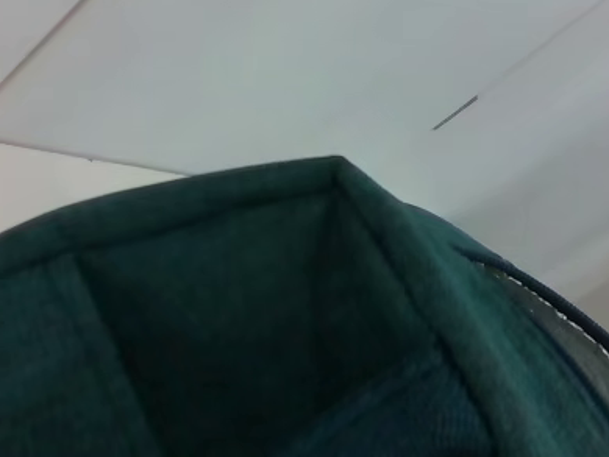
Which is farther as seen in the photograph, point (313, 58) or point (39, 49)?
point (313, 58)

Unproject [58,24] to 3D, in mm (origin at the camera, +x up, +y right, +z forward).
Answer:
(94, -113, 440)

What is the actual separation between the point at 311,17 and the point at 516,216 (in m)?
0.592

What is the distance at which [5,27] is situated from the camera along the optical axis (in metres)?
0.427

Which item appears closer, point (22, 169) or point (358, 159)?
point (22, 169)

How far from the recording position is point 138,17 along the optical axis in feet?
1.514

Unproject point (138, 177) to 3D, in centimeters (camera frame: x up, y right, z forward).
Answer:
(3.2, -10.4, 59.3)

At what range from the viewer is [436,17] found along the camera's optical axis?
0.582 meters

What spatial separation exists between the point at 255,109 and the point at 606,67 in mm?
335

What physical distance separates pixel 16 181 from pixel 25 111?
0.038m

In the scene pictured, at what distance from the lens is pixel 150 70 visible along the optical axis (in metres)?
0.507

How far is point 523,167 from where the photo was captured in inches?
36.20

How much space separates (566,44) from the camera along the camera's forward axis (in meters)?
0.699

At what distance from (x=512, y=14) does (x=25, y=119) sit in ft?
1.035

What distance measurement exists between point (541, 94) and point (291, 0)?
331mm

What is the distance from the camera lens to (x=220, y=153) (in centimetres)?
62.9

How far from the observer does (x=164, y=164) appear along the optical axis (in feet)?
2.001

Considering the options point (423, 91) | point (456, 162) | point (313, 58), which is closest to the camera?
point (313, 58)

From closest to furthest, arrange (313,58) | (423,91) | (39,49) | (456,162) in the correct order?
(39,49) → (313,58) → (423,91) → (456,162)

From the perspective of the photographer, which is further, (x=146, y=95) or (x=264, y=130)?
(x=264, y=130)

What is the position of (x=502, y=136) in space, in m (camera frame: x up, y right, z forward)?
(0.079, 0.168, 0.816)

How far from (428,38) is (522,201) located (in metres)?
0.456

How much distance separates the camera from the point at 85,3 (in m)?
0.436
